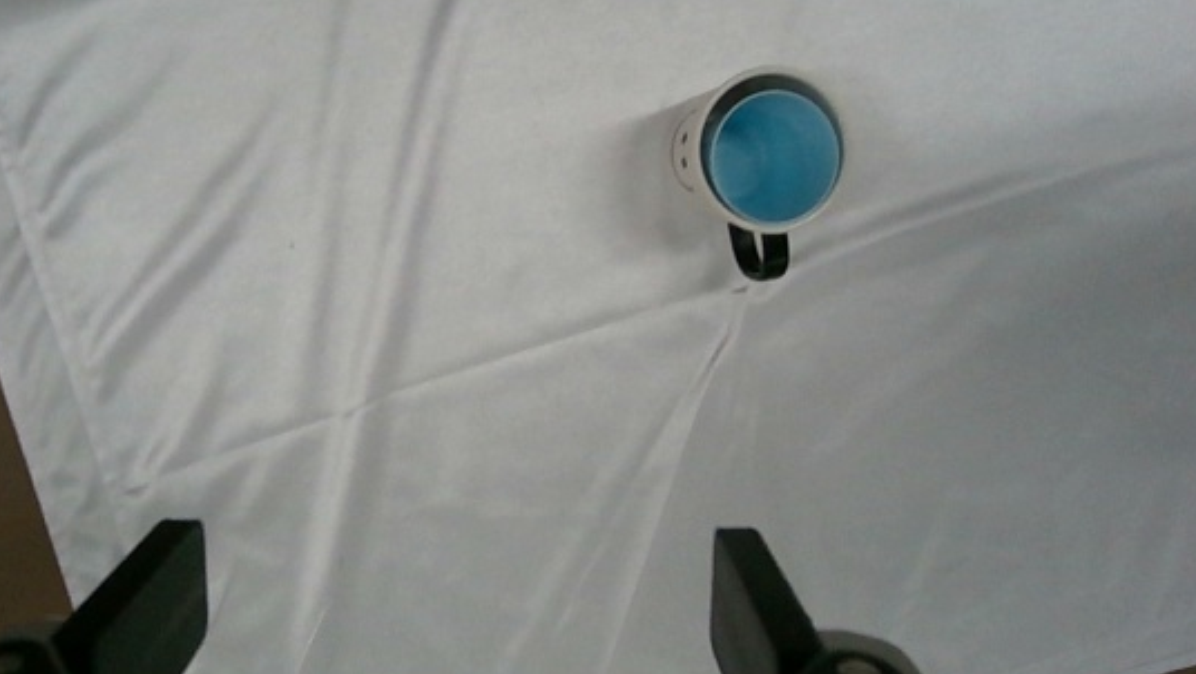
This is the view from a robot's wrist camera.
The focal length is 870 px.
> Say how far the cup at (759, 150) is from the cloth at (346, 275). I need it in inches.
11.1 in
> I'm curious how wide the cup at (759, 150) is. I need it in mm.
90 mm
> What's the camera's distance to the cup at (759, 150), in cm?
56.5 cm
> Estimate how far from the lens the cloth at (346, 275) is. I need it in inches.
22.2 in
